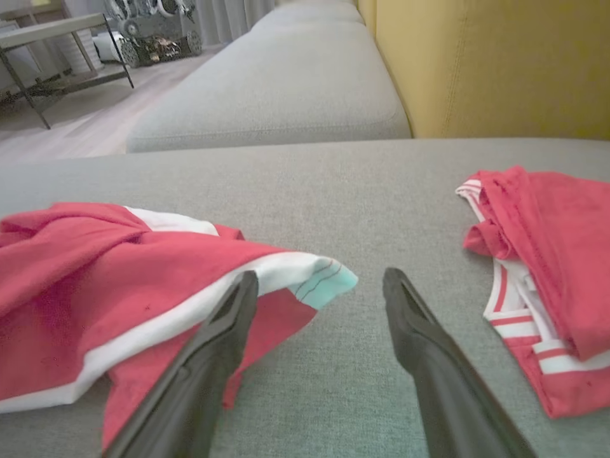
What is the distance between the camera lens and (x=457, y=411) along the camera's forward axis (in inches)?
2.29

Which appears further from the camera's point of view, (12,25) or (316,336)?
(12,25)

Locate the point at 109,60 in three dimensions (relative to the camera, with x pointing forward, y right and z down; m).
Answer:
(3.098, -1.850, -1.597)

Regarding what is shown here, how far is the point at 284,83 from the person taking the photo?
666mm

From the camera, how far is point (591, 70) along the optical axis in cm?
41.1

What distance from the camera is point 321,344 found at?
179mm

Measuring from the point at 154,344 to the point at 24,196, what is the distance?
1.150 ft

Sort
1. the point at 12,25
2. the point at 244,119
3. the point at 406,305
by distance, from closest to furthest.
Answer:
1. the point at 406,305
2. the point at 244,119
3. the point at 12,25

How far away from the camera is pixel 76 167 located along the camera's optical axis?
0.429 m

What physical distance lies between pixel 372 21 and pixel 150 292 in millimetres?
1585

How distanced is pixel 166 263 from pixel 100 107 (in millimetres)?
2349

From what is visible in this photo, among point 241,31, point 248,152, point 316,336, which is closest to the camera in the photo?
point 316,336

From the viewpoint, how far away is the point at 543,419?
0.139 metres

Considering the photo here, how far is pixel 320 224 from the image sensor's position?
0.259 metres

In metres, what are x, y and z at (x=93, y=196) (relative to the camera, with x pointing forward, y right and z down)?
(0.342, -0.226, -0.034)

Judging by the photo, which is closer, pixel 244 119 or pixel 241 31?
pixel 244 119

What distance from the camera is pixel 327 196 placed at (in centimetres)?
29.1

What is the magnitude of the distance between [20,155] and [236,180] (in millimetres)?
1826

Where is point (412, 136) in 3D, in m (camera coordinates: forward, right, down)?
(0.607, 0.206, -0.176)

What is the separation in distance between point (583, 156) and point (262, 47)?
3.016 feet

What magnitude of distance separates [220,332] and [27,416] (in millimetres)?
181

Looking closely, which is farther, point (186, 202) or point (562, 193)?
point (186, 202)

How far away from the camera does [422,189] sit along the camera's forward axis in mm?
290
